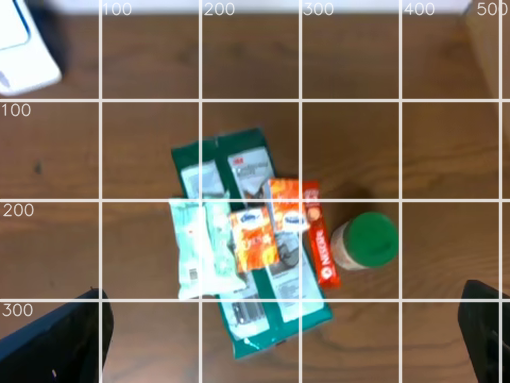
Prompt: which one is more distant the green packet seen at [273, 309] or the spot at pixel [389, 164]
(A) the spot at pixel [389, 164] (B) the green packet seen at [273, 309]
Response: (A) the spot at pixel [389, 164]

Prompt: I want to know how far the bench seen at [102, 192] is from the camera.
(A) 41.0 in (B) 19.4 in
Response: (B) 19.4 in

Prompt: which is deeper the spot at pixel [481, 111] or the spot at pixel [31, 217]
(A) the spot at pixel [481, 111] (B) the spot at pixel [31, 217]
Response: (A) the spot at pixel [481, 111]

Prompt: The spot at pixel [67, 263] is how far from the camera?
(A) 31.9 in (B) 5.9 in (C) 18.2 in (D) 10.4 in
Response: (C) 18.2 in

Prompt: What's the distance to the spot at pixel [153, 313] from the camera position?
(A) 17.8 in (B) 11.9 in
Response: (A) 17.8 in

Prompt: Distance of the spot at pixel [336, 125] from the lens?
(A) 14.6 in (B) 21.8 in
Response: (B) 21.8 in

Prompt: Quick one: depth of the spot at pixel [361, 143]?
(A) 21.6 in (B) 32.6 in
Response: (A) 21.6 in

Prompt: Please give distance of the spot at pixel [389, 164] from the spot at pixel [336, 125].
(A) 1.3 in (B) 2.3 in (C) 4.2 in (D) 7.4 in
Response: (C) 4.2 in

